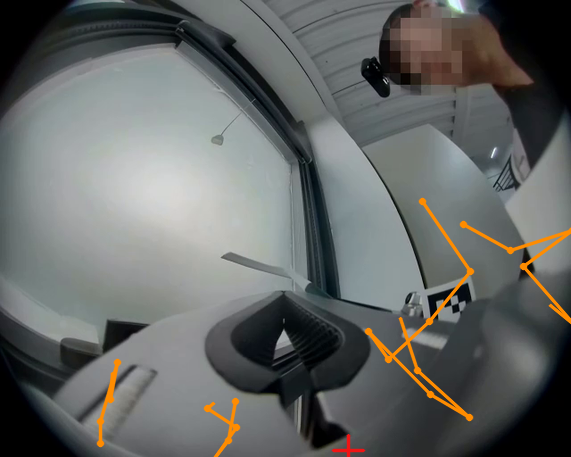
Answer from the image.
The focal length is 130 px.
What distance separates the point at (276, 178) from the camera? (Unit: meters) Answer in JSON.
{"answer_m": 0.494}
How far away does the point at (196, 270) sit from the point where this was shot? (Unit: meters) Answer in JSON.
{"answer_m": 0.179}
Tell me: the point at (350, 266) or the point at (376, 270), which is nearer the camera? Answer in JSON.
{"answer": "point at (376, 270)"}
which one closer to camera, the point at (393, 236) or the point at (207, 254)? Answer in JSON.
{"answer": "point at (207, 254)"}
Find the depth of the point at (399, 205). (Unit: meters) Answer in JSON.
{"answer_m": 0.368}
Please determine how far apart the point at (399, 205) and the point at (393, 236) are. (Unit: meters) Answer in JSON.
{"answer_m": 0.116}
